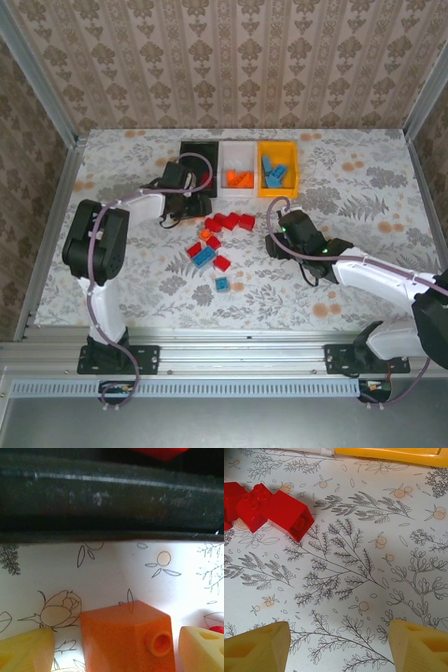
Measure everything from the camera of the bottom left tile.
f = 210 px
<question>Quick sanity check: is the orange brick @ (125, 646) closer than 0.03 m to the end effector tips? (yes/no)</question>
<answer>yes</answer>
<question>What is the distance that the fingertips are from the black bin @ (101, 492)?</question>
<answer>roughly 6.4 cm</answer>
